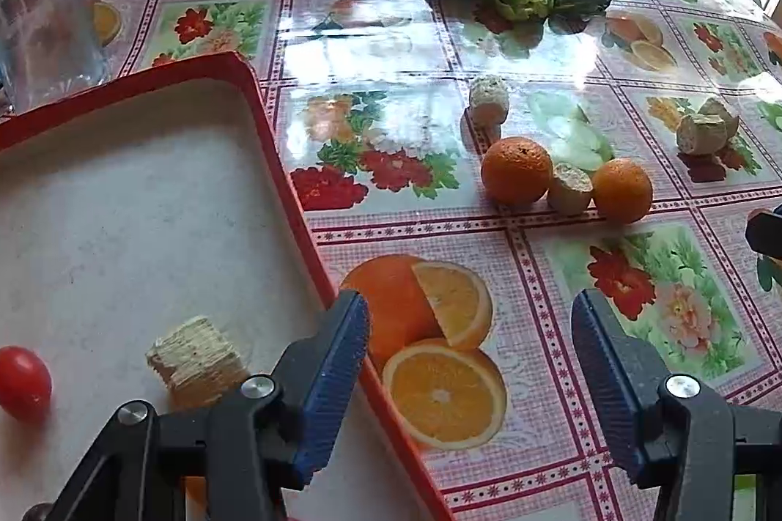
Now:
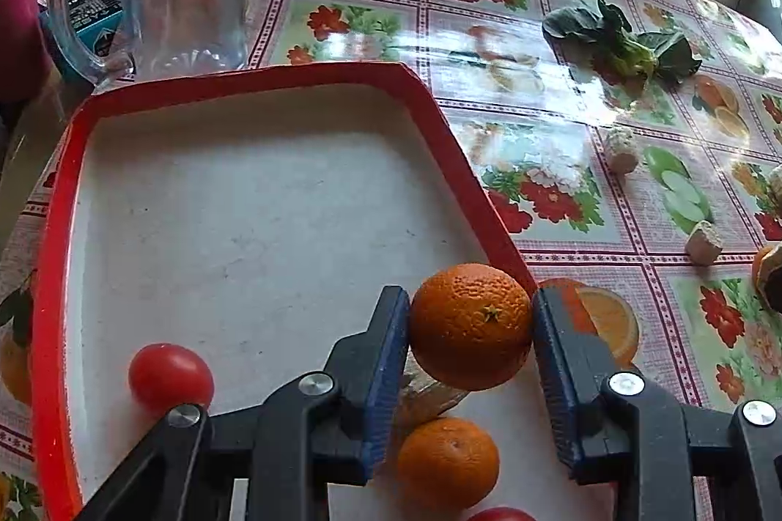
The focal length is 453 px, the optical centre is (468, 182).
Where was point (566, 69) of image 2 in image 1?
[442, 25]
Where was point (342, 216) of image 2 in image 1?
[169, 213]
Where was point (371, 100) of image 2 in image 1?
[212, 93]
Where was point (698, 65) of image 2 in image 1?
[608, 0]
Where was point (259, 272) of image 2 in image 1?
[96, 276]
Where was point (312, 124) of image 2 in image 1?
[157, 127]
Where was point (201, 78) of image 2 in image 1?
[59, 103]
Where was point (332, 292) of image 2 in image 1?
[152, 289]
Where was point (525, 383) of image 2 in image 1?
hidden
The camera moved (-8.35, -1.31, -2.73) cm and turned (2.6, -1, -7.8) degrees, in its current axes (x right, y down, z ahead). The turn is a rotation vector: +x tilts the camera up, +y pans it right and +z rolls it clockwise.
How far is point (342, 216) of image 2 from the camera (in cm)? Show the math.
Match in image 1: (169, 213)
Lens distortion: too large to triangulate
Estimated depth ~ 21.8 cm
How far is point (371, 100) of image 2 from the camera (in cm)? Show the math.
Match in image 1: (212, 93)
Lens distortion: too large to triangulate
Estimated depth ~ 27.2 cm
